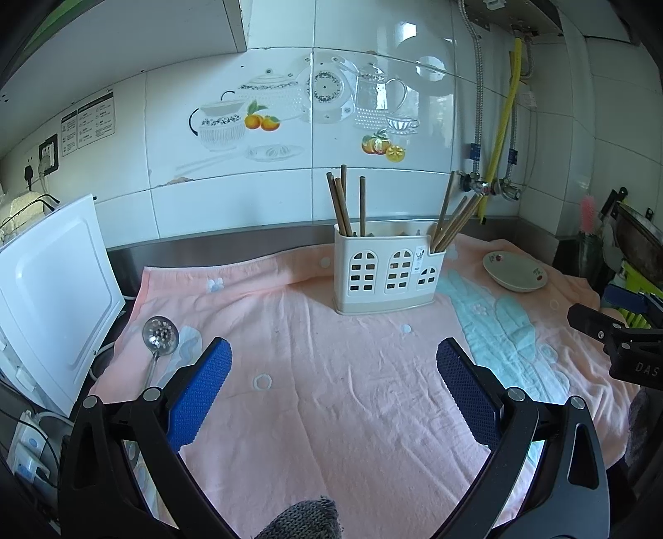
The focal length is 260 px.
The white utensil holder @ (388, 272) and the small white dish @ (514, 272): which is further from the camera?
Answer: The small white dish.
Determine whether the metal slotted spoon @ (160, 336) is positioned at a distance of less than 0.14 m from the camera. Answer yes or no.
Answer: No.
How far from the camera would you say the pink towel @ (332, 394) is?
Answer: 0.290 m.
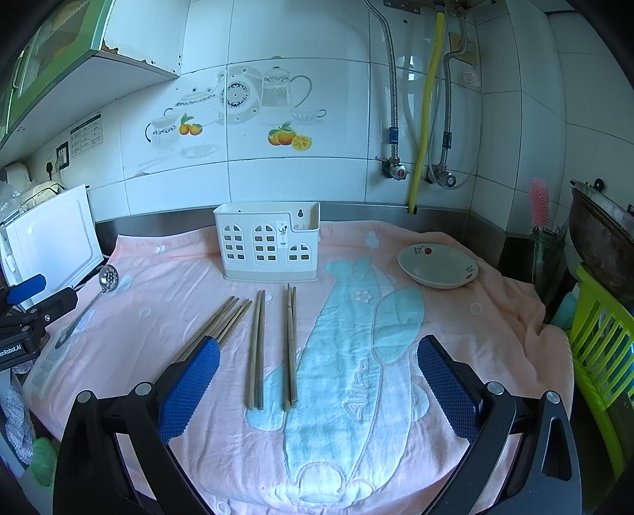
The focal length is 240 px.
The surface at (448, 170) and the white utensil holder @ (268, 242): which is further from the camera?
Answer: The surface at (448, 170).
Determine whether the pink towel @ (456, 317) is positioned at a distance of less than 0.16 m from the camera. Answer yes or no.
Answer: No.
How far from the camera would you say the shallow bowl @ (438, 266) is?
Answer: 0.507 m.
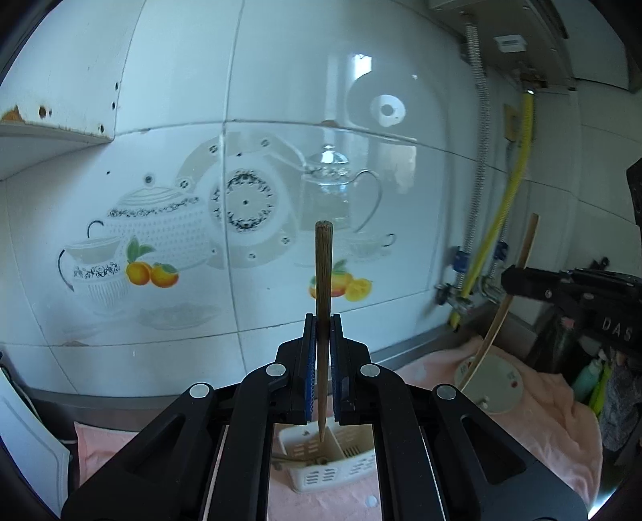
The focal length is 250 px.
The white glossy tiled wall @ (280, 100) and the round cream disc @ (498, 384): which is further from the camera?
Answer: The round cream disc.
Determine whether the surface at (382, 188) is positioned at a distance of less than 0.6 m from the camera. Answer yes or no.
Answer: Yes.
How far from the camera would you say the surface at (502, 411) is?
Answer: 0.352 m.
